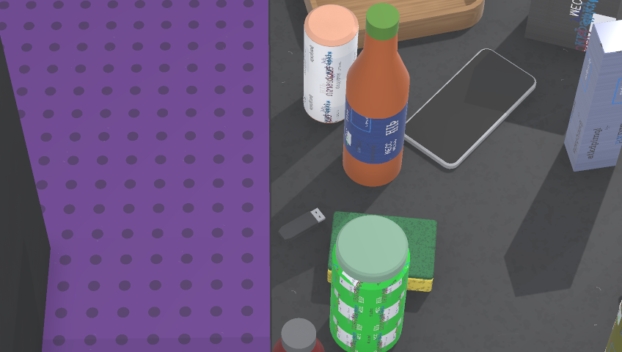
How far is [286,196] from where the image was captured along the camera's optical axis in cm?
160.2

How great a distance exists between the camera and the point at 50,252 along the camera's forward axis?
8.181ft

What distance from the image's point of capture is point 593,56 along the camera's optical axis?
149.6cm

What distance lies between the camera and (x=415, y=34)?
1.71 metres

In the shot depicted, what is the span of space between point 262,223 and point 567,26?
94.1 cm

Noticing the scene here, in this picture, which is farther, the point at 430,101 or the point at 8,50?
the point at 8,50

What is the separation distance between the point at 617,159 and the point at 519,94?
125 millimetres

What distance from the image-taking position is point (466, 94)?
5.465 ft

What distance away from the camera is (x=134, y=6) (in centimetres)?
277.7

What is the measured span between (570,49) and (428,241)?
31.1 centimetres

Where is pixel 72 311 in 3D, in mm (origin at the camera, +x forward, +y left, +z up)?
(2435, 363, -206)

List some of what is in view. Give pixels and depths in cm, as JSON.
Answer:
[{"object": "jar", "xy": [369, 284], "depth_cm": 139.1}, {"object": "phone", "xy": [468, 108], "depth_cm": 165.6}]

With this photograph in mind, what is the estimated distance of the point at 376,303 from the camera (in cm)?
141.3

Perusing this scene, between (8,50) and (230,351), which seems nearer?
(230,351)

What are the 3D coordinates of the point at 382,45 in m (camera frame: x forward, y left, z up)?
(1.447, -0.065, 0.119)

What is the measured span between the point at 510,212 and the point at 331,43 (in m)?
0.25

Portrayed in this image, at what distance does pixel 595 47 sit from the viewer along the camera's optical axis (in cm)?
148.7

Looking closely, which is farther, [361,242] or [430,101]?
[430,101]
